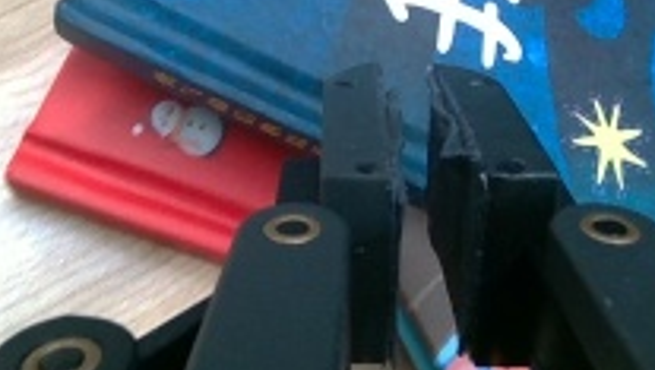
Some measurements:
Q: Find the depth of the red book near (128, 153).
A: About 12.4 cm.
Q: Tell me how far into the scene pixel (156, 232) sits, measured from the camera.
A: 12.4 cm or so.
Q: Need to know if pixel (526, 219) is further from the camera than pixel (593, 134).
A: No.
Q: Where along the depth axis is pixel (416, 23), counting from the camera?
A: Its depth is about 12.0 cm.
Q: distance from pixel (159, 105) to the red book near (128, 153)?
A: Looks like 1.1 cm.
Q: Length of the straight line joining pixel (593, 134) and pixel (416, 23)?
A: Looks like 4.0 cm.
